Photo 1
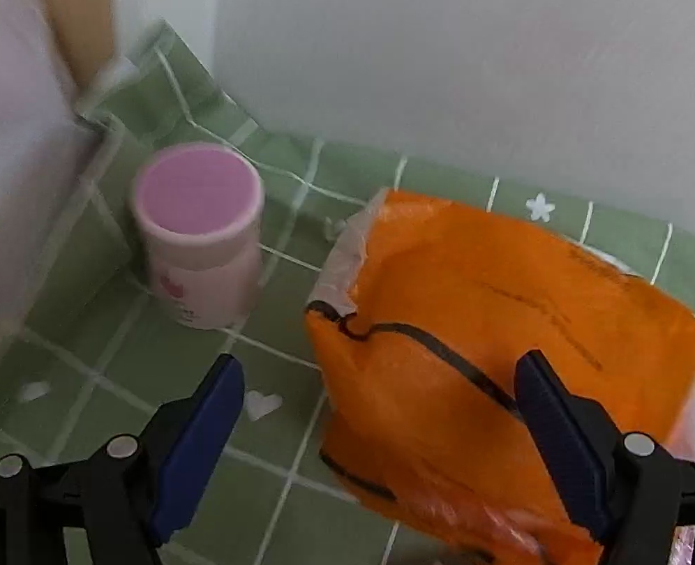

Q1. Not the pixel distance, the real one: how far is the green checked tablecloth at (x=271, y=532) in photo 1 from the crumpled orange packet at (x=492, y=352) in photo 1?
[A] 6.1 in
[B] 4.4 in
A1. [B]

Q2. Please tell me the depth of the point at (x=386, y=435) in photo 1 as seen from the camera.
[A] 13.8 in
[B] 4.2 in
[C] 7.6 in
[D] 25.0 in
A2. [B]

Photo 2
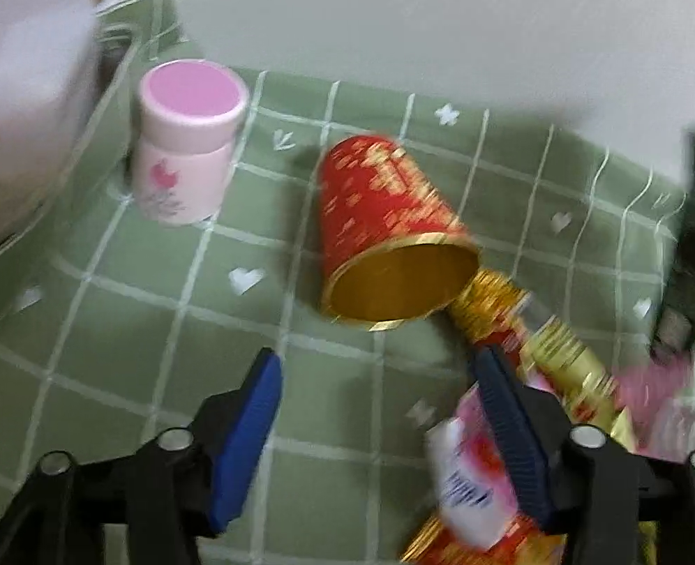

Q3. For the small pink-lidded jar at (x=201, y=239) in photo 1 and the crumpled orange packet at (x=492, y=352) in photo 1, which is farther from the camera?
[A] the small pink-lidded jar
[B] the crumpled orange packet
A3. [A]

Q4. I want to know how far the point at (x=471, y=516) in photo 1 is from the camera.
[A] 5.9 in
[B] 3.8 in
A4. [B]

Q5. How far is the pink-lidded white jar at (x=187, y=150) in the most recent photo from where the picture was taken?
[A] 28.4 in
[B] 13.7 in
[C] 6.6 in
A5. [C]

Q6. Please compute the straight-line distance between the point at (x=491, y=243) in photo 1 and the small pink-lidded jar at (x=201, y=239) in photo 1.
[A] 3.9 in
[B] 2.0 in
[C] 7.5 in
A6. [A]

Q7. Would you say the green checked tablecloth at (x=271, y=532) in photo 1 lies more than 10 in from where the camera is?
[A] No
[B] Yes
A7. [A]

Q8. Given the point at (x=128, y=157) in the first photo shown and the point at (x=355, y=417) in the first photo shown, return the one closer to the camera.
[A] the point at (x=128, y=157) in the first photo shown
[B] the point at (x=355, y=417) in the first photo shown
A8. [B]

